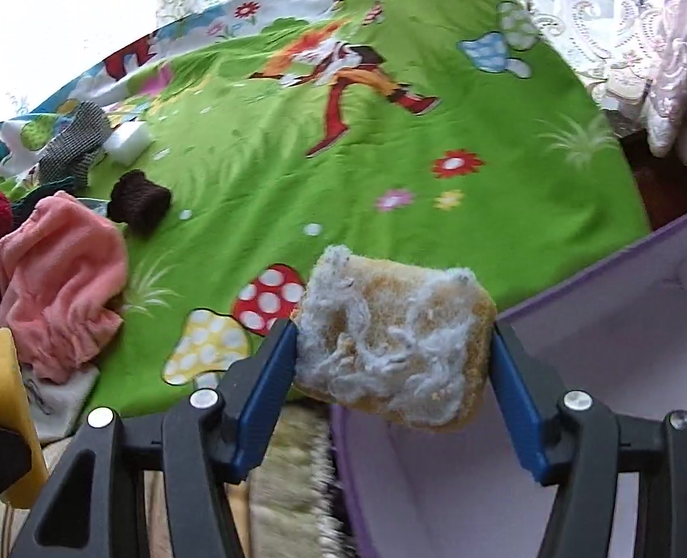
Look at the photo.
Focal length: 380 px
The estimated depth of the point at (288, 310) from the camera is 221 mm.
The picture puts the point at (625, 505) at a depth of 165 mm.
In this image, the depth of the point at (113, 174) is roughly 372 mm.
